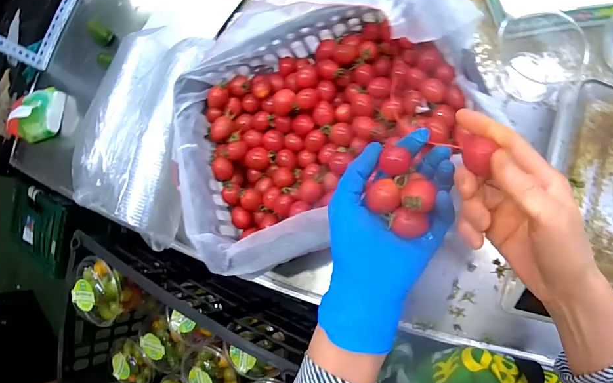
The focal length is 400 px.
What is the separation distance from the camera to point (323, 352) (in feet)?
0.974

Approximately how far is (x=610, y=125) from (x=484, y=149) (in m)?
0.272

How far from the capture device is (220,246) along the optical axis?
44.5cm

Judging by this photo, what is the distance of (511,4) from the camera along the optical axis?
1.495 ft

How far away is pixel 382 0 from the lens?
392 mm

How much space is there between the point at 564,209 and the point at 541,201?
0.052 feet

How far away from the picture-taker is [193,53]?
1.879 feet

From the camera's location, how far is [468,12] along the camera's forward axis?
0.401 meters

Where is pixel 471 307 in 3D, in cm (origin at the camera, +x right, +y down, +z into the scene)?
(21.4, 15.7, 48.8)

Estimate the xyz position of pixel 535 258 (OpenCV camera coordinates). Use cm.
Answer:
(14.7, 4.5, 22.8)

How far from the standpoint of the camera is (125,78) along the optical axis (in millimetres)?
603

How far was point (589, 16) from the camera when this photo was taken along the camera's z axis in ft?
1.473

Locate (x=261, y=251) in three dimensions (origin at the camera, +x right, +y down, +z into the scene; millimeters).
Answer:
(-51, 64, 436)

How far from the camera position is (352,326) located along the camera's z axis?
11.33 inches

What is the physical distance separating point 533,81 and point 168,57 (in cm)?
54.7

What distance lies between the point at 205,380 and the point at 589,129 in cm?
70.3
